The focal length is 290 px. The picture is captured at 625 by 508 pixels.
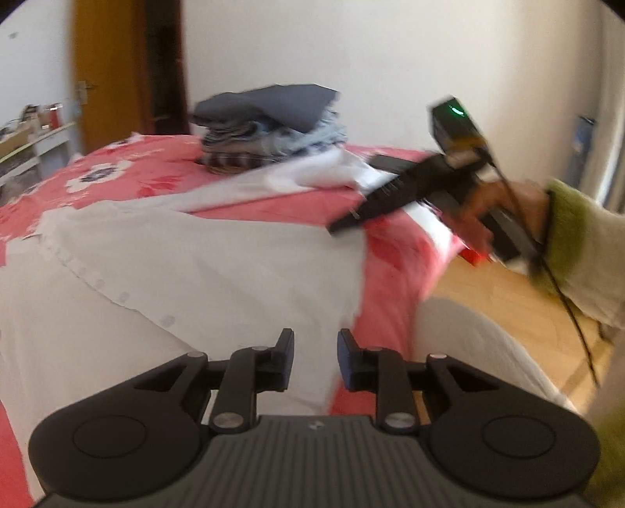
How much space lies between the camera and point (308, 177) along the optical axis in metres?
0.461

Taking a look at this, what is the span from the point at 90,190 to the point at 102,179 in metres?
0.079

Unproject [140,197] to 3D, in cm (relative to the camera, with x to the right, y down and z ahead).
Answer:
(-34.3, -13.7, 49.2)

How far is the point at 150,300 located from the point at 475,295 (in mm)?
1065

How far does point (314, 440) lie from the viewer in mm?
55

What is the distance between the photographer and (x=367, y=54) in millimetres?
1115

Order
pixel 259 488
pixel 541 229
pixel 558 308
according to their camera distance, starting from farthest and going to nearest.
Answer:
pixel 558 308 → pixel 541 229 → pixel 259 488

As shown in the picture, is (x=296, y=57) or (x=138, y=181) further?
(x=296, y=57)

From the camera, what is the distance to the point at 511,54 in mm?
804

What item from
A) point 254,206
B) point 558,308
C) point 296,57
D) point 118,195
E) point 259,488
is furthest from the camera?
point 296,57

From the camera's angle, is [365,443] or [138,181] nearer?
[365,443]

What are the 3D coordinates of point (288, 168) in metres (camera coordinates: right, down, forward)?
(-0.041, -0.160, 0.457)

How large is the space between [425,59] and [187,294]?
54.49 inches

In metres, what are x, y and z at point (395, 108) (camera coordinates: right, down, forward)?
(0.392, -0.760, 1.214)

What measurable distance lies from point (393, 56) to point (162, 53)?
209.7 cm

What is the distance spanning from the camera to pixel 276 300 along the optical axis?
0.819ft

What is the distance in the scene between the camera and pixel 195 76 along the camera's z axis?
160.8 cm

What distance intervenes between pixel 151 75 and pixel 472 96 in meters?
2.638

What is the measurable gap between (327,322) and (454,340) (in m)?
0.120

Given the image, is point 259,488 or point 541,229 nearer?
point 259,488

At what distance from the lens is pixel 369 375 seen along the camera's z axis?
0.305 feet

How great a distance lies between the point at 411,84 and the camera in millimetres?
1113

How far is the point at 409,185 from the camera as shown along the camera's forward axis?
0.253 metres
